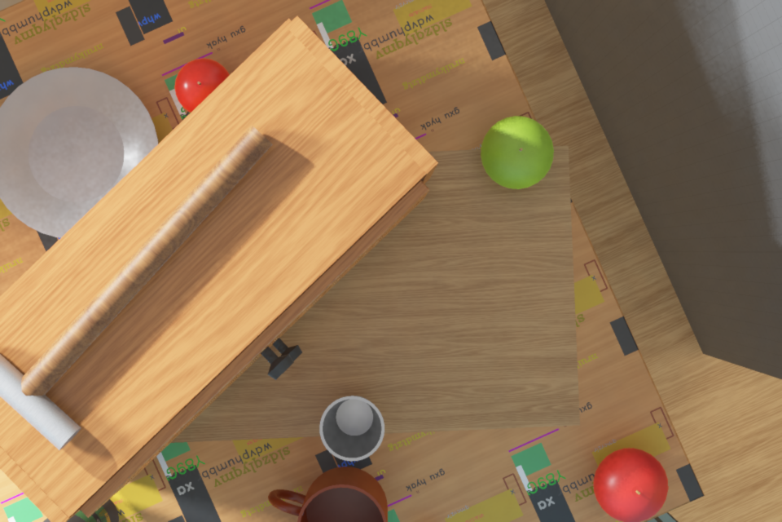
Distance of the spot at pixel (344, 431) from the lens? In metres, please.
1.40 meters

Depth reading at the cup seen at (352, 428)? In metres, please.
1.40 meters

Now determine: the hammer seen at (120, 294) or the plate seen at (68, 145), which is farther from the camera?
the plate

Report the depth value at the mug seen at (336, 498). In metres, please.
1.40 meters

From the camera's point of view, how much farther is the spot at pixel (564, 101) than the spot at pixel (161, 344)? In metres, please.
1.14 meters

For this image, determine the depth of the spot at pixel (113, 181). In metres, please.
1.40 meters

